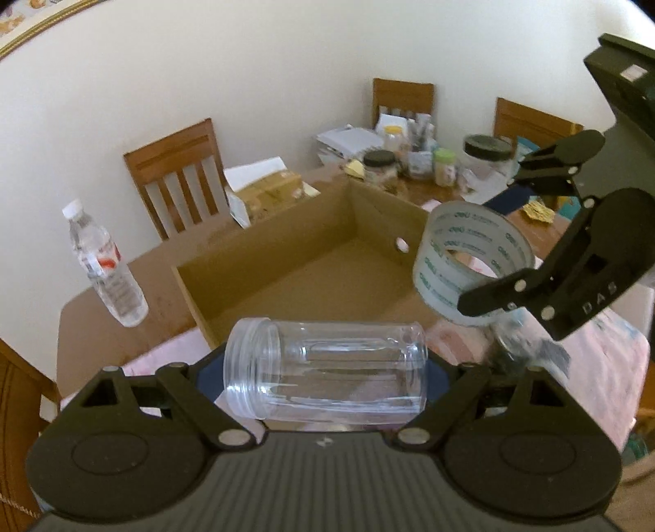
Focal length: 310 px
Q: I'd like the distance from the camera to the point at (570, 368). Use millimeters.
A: 269 millimeters
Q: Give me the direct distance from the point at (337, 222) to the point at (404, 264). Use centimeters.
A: 12.1 centimeters
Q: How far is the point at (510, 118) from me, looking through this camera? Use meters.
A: 0.909 meters
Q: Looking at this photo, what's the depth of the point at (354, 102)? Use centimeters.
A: 144.2 centimeters
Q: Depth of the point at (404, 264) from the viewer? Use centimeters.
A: 44.5 centimeters
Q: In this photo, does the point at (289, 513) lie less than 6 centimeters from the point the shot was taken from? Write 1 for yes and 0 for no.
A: 1
